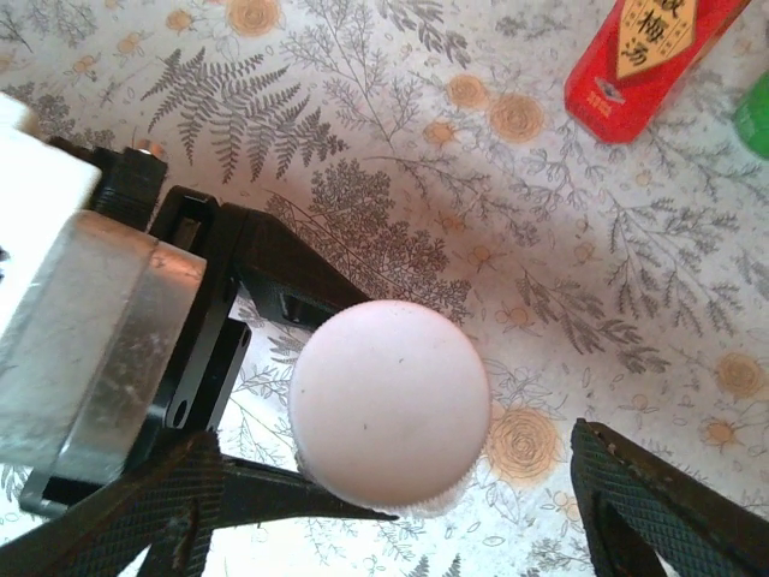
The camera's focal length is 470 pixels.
<question>Quick one: gripper-relative move to the white cap @ column 391, row 396, all three components (cm)?</question>
<answer>0.1 cm left, then 1.5 cm up, then 0.1 cm back</answer>
<question>how far left or right do the fingers have to go to be in line with the green bottle @ column 751, row 119
In cm, please.</question>
<answer>23.8 cm right</answer>
<question>Looking at the image, how far left or right of the fingertips is the red bottle @ column 647, row 42 (cm)?</question>
<answer>13.4 cm right</answer>
<question>How far should the fingers shift up or down, in the wrist frame, to be in line with the red bottle @ column 647, row 42 (cm)?</question>
<answer>7.9 cm up</answer>
